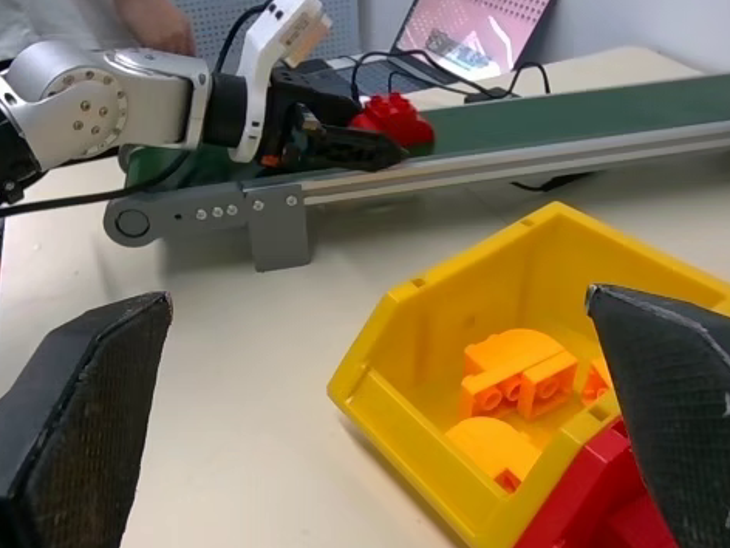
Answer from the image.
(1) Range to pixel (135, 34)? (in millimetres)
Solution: I'd estimate 758 mm.
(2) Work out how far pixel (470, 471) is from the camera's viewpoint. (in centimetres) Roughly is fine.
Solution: The depth is 27 cm.
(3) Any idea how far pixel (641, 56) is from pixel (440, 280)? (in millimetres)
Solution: Looks like 641 mm.
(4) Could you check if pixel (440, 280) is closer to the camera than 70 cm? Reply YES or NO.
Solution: YES.
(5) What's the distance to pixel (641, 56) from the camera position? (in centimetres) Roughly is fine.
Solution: Close to 80 cm.
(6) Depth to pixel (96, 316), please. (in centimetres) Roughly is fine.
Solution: The depth is 8 cm.
